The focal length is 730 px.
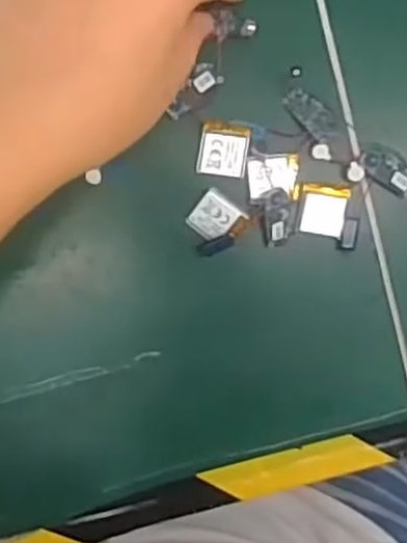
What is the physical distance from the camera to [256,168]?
33.1cm

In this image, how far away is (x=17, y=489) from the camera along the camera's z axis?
0.34 meters

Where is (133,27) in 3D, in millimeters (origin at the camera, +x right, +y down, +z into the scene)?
(-24, -82, 248)

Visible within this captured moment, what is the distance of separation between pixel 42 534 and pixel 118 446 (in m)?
0.06

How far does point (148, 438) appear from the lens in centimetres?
35.5

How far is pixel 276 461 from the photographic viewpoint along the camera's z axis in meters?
0.35

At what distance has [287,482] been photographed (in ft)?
1.14

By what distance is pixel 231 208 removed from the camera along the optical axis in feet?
1.07

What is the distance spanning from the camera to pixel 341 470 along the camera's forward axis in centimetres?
34.5

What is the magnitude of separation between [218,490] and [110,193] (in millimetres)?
150

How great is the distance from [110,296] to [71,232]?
3.6cm

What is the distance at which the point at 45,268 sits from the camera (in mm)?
341

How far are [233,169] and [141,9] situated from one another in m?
0.10

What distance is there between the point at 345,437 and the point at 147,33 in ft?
0.68

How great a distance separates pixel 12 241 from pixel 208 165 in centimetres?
9.8

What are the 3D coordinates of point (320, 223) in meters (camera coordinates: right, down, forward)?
(0.053, -0.021, 0.335)

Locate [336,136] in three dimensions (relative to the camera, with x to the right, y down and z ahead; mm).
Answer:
(59, -60, 332)

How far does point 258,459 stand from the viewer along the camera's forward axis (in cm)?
34.6
